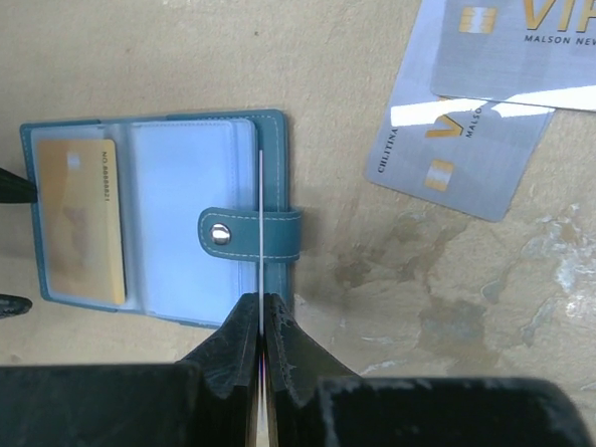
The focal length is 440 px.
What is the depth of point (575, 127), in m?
0.149
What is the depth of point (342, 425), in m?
0.031
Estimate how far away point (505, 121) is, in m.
0.156
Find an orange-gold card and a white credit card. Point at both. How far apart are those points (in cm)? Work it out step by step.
Orange-gold card: at (74, 162), depth ~ 22.3 cm
White credit card: at (453, 147), depth ~ 16.4 cm
Difference across the image ~ 16.9 cm
Depth difference = 22.3 - 16.4 = 5.9 cm
Distance = sqrt(difference across the image**2 + depth difference**2) = sqrt(16.9**2 + 5.9**2) = 17.9 cm
